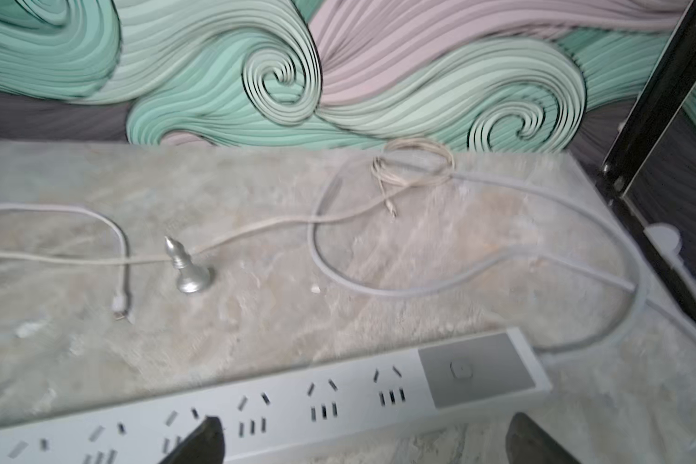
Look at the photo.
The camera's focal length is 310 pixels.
Which direction, right or left, do you sweep the metal knob at pixel 194,278 to get it farther from the gripper, as the camera sees it?
Left.

If I draw an arrow from the metal knob at pixel 194,278 to the gripper, does it point right or left?
Right.

